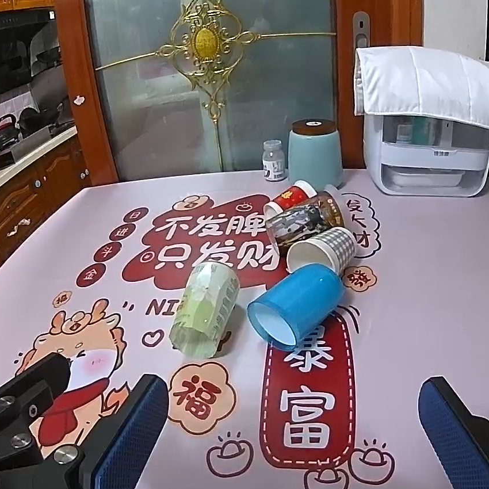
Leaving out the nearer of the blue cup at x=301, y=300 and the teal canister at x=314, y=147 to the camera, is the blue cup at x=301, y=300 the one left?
No

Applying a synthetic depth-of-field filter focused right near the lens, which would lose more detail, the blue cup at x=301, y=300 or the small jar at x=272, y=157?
The small jar

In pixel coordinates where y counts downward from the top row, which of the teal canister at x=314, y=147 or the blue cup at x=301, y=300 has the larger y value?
The blue cup

